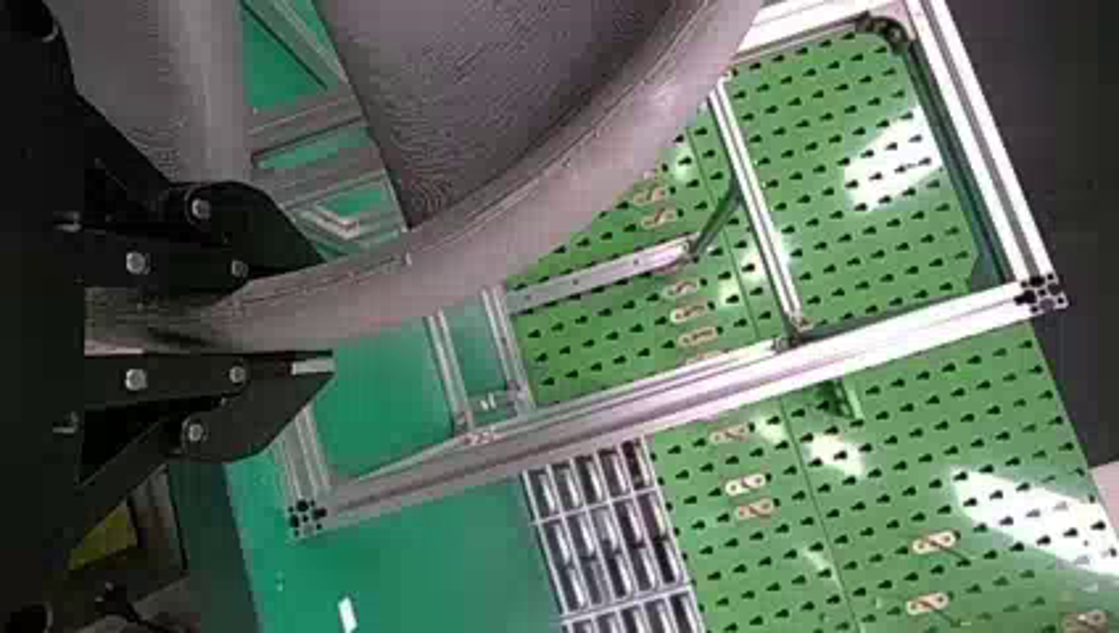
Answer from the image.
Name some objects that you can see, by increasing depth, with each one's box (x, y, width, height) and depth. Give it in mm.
- aluminum profile frame: [311, 0, 755, 530], 304 mm
- aluminum profile frame: [274, 406, 66, 98], 326 mm
- aluminum profile frame: [251, 84, 113, 80], 346 mm
- aluminum profile frame: [253, 145, 132, 66], 351 mm
- aluminum profile frame: [710, 76, 98, 256], 689 mm
- aluminum profile frame: [425, 311, 50, 124], 720 mm
- green perforated panel: [652, 324, 467, 309], 1076 mm
- aluminum profile frame: [507, 237, 187, 77], 1118 mm
- green perforated panel: [728, 32, 251, 292], 1137 mm
- green perforated panel: [512, 113, 269, 291], 1144 mm

